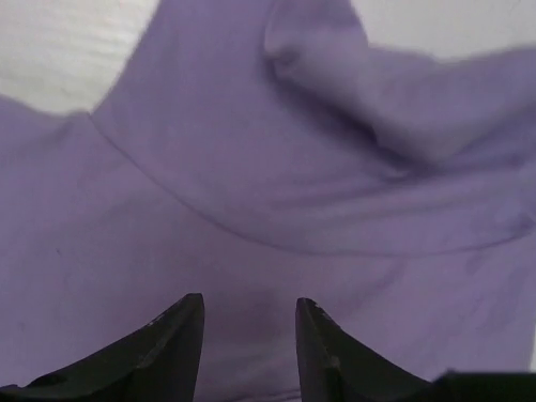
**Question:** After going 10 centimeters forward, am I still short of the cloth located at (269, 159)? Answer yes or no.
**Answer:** no

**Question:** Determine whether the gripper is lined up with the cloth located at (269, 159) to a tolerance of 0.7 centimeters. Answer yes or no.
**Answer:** no

